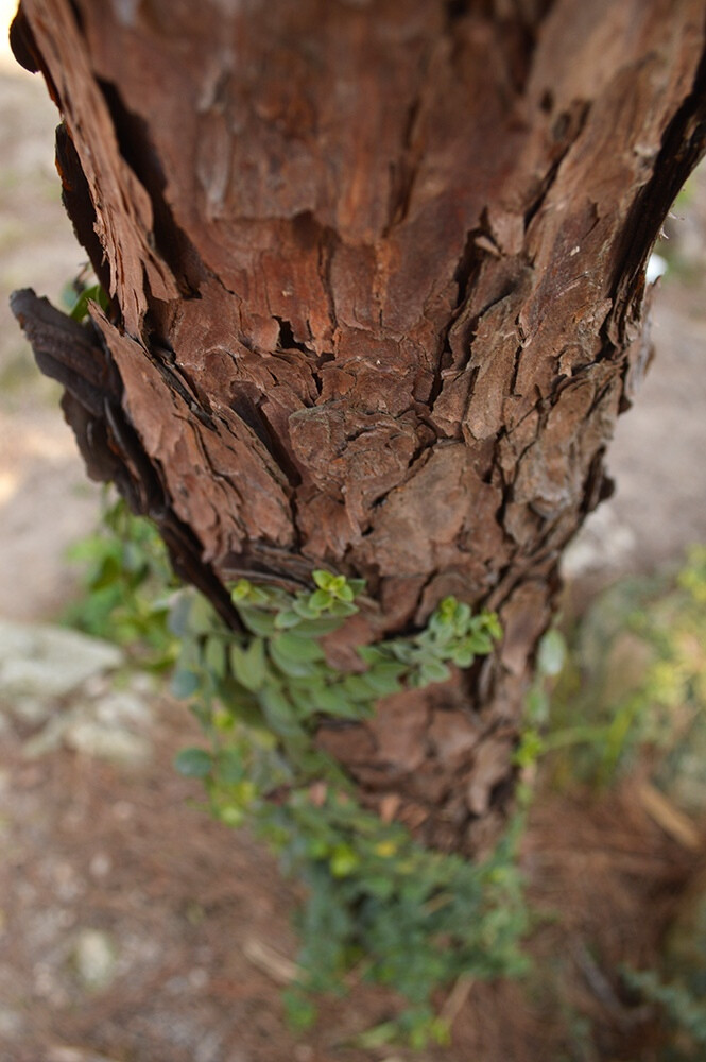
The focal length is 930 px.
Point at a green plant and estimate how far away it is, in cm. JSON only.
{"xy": [309, 788], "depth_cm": 92.3}
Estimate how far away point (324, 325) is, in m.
0.58
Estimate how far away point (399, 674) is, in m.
0.78
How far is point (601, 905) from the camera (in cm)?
135.9
